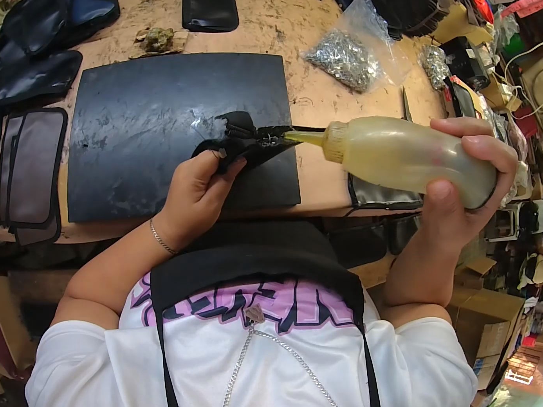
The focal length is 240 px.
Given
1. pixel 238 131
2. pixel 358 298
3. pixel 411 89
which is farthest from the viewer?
pixel 411 89

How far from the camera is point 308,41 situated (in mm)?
459

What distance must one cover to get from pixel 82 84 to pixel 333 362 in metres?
0.564

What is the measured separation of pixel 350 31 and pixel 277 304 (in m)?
0.580

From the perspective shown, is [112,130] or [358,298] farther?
[112,130]

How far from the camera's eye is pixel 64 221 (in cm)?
31.0

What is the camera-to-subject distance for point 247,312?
8.45 inches

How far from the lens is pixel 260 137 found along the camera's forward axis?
0.149 metres

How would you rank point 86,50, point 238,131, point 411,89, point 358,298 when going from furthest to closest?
point 411,89 → point 86,50 → point 358,298 → point 238,131

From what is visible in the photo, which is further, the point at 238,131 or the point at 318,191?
the point at 318,191

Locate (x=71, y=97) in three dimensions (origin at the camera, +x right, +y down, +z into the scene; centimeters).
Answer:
(-39.3, -21.2, 31.5)

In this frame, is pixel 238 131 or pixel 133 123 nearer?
pixel 238 131

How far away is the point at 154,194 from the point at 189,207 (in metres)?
0.147

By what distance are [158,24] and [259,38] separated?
0.229m

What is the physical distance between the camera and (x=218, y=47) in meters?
0.406

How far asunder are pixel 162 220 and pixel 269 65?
34.3cm

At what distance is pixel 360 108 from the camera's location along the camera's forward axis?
48.6cm

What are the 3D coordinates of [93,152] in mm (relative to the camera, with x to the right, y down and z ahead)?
(-297, -87, 314)

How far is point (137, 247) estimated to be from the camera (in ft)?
0.827

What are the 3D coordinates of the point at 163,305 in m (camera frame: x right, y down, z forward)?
(-0.102, 0.096, 0.196)

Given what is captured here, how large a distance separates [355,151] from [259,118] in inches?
11.39

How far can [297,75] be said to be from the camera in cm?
44.7

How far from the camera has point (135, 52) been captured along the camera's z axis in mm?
352
